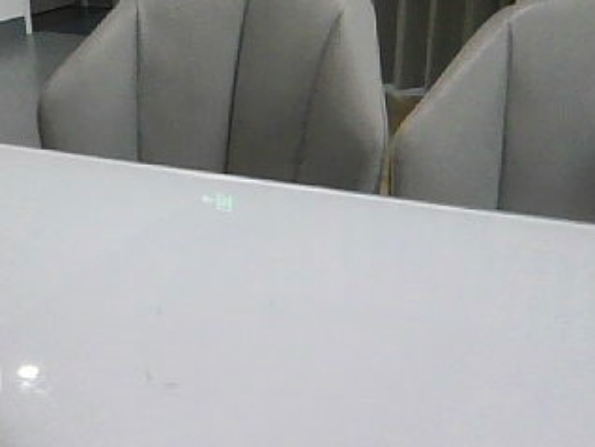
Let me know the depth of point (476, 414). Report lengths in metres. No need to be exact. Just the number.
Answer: 0.58
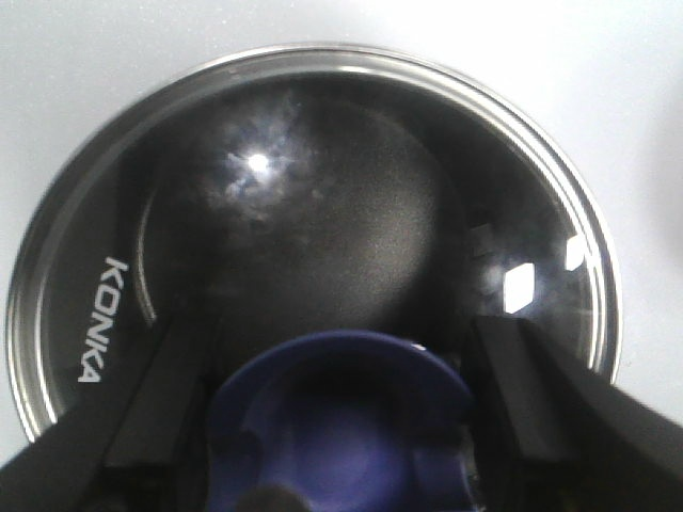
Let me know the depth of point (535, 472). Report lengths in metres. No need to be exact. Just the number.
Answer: 0.08
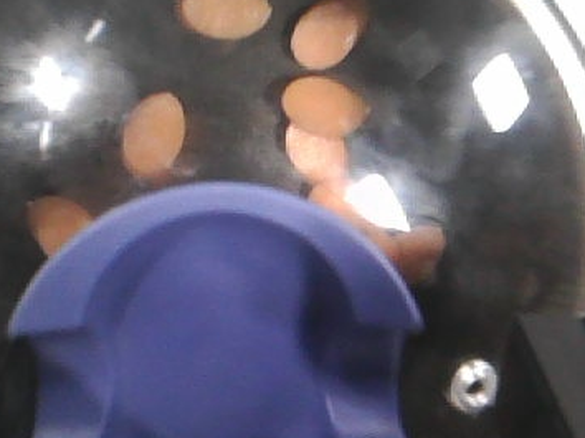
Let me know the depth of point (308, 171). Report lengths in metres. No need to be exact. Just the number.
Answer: 0.24
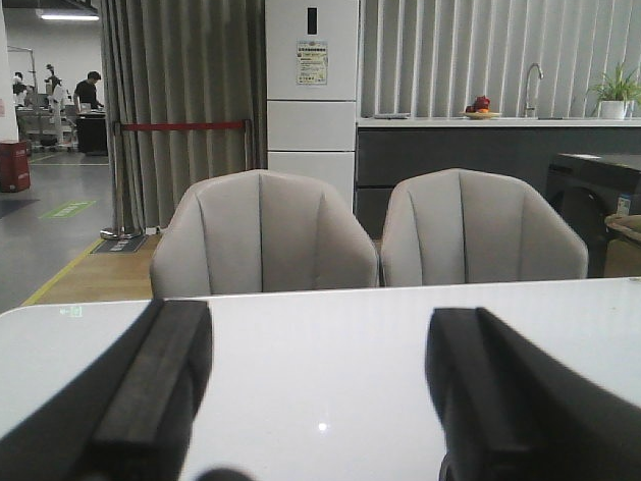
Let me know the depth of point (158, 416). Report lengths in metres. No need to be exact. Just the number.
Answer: 0.08
